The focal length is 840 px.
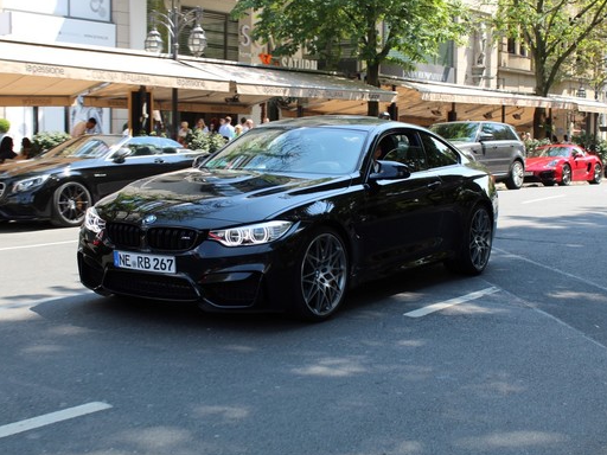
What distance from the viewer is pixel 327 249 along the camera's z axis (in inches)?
249

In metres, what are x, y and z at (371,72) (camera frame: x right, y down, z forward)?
(2.23, -5.07, 27.48)

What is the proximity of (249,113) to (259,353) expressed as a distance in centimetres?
2492

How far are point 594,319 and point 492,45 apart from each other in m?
36.8

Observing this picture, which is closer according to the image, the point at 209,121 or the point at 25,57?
the point at 25,57

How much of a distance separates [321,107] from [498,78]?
708 inches

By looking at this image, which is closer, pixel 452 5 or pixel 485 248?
pixel 485 248

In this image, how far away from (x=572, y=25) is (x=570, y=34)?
0.45 meters

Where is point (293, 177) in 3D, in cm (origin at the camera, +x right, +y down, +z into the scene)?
(-8, -40, 666)

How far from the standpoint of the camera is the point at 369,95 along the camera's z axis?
2544 cm

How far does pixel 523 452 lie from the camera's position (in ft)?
13.0

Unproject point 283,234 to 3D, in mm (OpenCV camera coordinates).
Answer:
(-137, 46, 5871)

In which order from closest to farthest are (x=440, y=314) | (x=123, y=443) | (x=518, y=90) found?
(x=123, y=443) < (x=440, y=314) < (x=518, y=90)

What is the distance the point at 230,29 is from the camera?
3015 centimetres

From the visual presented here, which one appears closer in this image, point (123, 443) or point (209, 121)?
point (123, 443)

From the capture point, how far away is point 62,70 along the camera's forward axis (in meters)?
16.2

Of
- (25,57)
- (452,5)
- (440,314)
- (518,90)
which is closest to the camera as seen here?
(440,314)

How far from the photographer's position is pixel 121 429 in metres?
4.02

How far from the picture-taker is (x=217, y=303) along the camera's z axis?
19.0 feet

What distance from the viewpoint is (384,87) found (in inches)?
1135

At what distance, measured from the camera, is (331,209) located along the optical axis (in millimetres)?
6309

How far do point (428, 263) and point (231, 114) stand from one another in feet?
72.0

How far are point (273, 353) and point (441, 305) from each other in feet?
7.27
